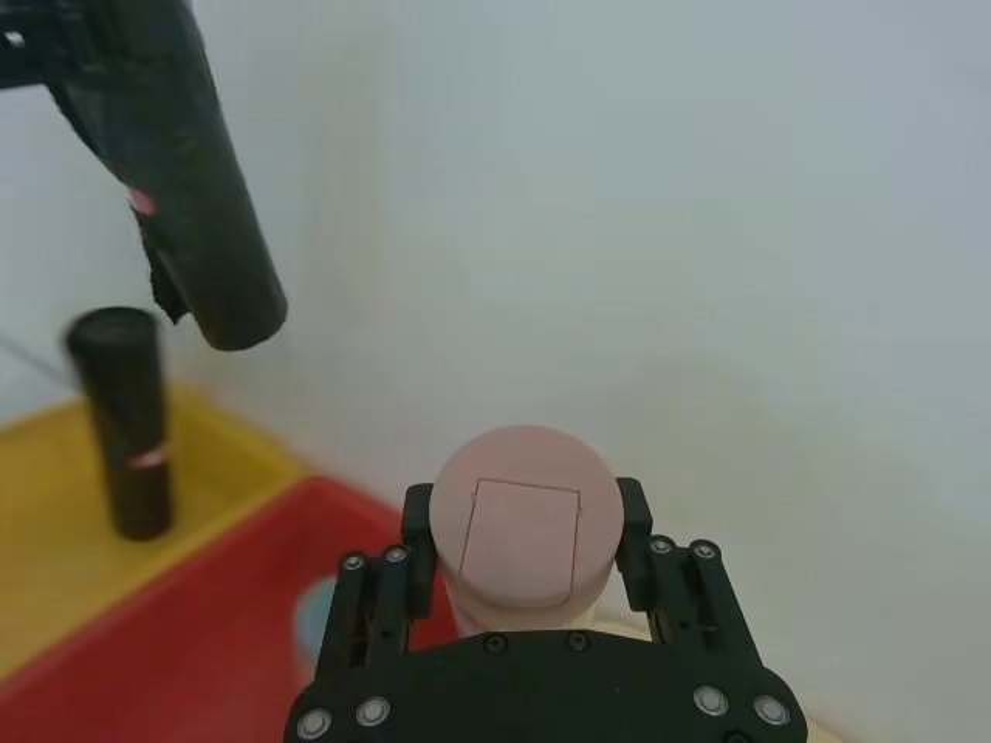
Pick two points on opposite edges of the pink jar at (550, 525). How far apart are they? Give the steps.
Actual size ≈ 4.8 cm
Edges: (432, 535), (623, 519)
Size in pixels = √((623 − 432)² + (535 − 519)²) = 192 px
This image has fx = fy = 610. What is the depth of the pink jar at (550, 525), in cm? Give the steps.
Depth = focal length × actual size ÷ size in pixels = 610 × 4.8 ÷ 192 = 15.2 cm
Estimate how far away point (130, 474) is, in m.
0.390
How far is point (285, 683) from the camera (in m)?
0.356
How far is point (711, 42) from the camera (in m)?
0.241
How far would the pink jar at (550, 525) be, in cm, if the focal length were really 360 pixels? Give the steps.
Depth = focal length × actual size ÷ size in pixels = 360 × 4.8 ÷ 192 = 9.0 cm
